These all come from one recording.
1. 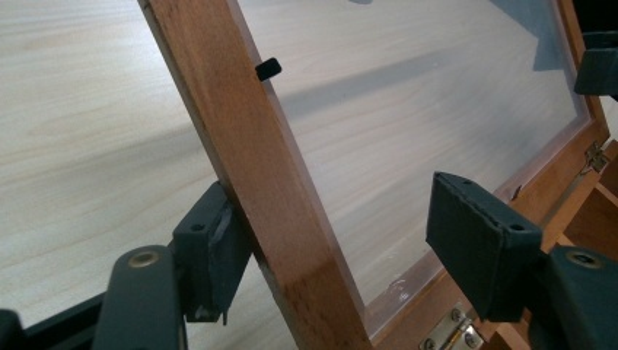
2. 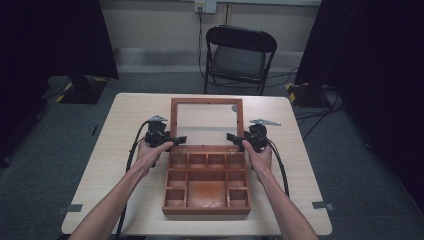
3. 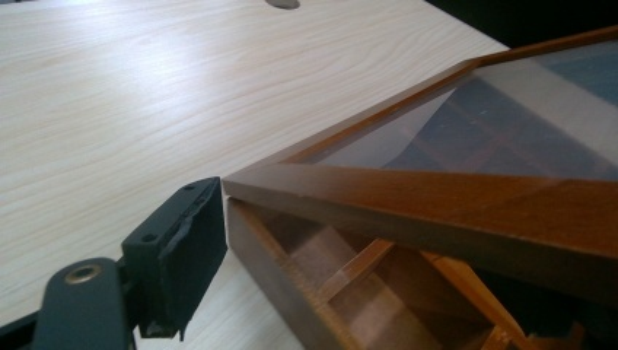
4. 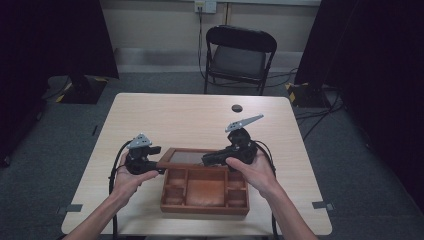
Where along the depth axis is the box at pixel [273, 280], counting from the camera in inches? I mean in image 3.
6.3 inches

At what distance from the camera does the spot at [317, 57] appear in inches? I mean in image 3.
14.2 inches

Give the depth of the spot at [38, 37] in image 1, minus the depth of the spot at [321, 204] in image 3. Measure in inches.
3.6 inches

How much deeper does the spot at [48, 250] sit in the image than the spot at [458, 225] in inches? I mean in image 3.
4.7 inches

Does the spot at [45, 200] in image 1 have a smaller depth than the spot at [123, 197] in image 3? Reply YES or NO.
YES

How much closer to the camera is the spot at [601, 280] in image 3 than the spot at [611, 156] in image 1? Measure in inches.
6.2 inches

